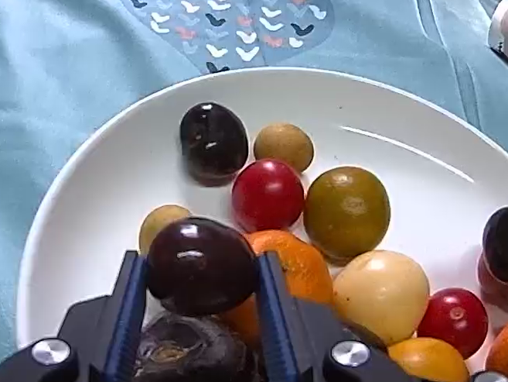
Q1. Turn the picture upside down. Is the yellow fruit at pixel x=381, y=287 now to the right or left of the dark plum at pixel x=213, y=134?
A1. Left.

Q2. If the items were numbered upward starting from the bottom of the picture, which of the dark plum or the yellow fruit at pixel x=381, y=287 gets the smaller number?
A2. The yellow fruit.

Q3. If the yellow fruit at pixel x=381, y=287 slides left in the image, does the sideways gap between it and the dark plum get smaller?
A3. Yes.

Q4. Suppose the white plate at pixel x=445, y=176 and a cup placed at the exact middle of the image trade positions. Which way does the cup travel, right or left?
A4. Right.

